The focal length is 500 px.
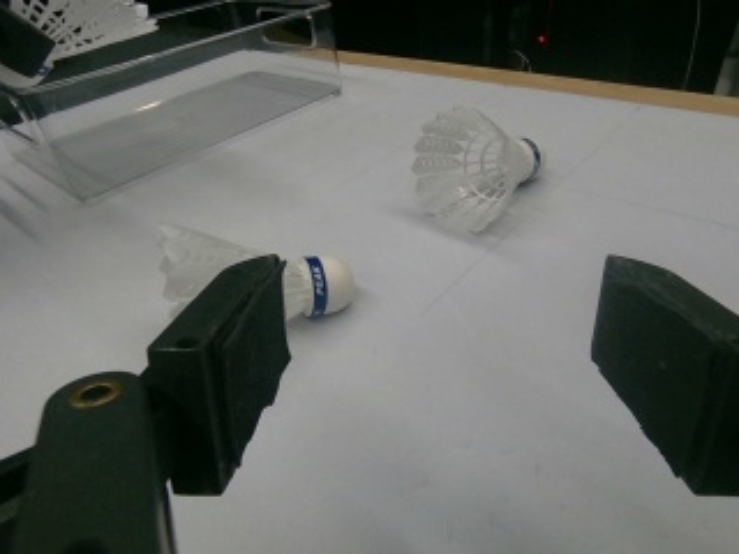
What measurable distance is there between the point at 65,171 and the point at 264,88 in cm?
15.9

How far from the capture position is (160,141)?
14.35 inches

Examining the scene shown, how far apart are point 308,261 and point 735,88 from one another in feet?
5.291

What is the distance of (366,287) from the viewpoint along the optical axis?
0.237 metres

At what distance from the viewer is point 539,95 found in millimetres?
410

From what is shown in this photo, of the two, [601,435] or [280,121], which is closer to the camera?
[601,435]

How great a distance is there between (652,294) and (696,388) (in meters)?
0.017

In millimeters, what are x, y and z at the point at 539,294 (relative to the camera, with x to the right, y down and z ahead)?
(75, 8, 216)

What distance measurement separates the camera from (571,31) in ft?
5.551

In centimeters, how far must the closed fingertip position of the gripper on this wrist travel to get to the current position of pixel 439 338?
9.6

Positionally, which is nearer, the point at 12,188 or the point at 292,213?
the point at 292,213

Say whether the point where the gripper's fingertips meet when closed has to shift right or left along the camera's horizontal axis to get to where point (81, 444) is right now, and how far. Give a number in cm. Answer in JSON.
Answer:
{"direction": "left", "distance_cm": 4.8}

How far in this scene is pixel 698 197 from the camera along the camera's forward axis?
26.2cm

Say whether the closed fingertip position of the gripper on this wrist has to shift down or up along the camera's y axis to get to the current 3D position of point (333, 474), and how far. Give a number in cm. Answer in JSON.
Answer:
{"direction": "down", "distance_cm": 5.7}

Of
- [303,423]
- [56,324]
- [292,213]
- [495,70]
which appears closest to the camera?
[303,423]

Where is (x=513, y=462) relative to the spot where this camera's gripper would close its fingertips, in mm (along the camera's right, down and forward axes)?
(30, 52, 44)

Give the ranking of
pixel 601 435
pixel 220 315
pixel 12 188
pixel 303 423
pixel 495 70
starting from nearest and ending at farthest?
pixel 220 315
pixel 601 435
pixel 303 423
pixel 12 188
pixel 495 70

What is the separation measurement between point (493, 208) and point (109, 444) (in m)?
0.220

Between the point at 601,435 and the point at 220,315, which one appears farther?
the point at 601,435

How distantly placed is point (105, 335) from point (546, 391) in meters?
0.193

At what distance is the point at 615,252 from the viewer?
233 millimetres

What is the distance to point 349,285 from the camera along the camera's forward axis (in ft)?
0.718

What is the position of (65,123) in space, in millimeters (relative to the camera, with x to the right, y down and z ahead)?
(-184, -94, 316)

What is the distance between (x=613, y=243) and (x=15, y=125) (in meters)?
0.390

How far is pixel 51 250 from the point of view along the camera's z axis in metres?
0.304

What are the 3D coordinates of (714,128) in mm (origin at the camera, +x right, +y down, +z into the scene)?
(234, -101, 324)

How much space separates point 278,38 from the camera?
0.398m
